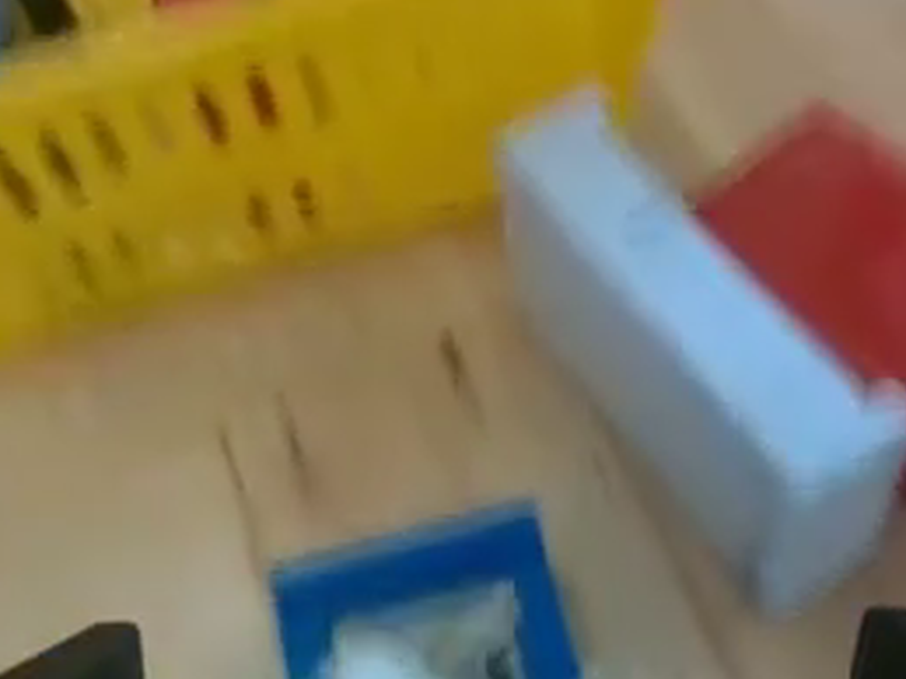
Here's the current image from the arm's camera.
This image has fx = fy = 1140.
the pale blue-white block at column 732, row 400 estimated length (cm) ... 7
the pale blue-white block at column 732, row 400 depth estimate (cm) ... 12
